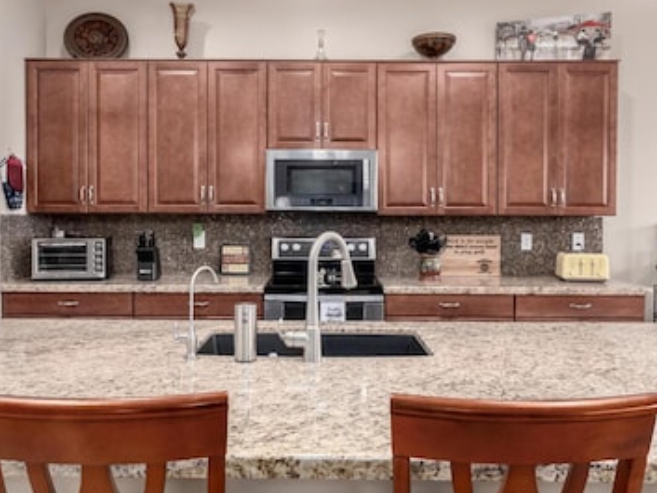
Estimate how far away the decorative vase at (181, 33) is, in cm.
382.2
